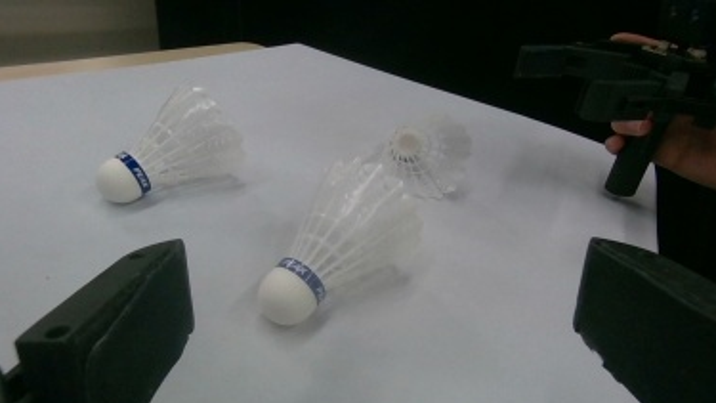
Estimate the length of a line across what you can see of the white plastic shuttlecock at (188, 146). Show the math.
Real span ≈ 7.0 cm
Opposite edges: (136, 200), (222, 113)
Apparent span = sqrt((222 - 136)^2 + (200 - 113)^2) = 122 px
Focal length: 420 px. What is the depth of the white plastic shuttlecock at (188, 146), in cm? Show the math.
Depth = focal length * real span / apparent span = 420 * 7.0 / 122 = 24.1 cm
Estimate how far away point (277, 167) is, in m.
0.304
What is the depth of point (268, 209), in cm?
25.9
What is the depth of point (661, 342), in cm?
6.6
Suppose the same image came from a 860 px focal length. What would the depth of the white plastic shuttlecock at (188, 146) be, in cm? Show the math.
Depth = focal length * real span / apparent span = 860 * 7.0 / 122 = 49.3 cm
